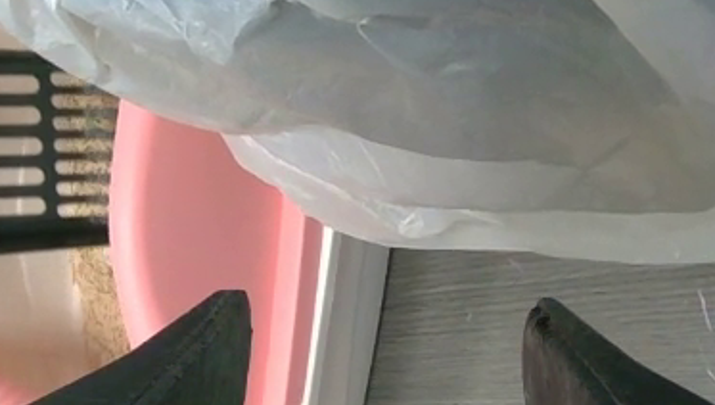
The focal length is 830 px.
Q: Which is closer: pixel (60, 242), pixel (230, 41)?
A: Pixel (230, 41) is the nearer one.
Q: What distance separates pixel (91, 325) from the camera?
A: The camera is 53.7 centimetres from pixel (91, 325).
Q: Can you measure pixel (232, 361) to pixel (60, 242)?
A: About 31.9 centimetres, straight-line.
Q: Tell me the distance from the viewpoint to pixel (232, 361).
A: Around 13.7 centimetres.
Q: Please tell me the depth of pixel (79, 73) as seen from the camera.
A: 14.9 centimetres or so.
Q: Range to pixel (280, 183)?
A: Somewhere near 22.7 centimetres.
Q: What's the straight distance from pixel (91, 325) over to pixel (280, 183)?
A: It's about 35.5 centimetres.
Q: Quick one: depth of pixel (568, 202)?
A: Its depth is about 14.9 centimetres.
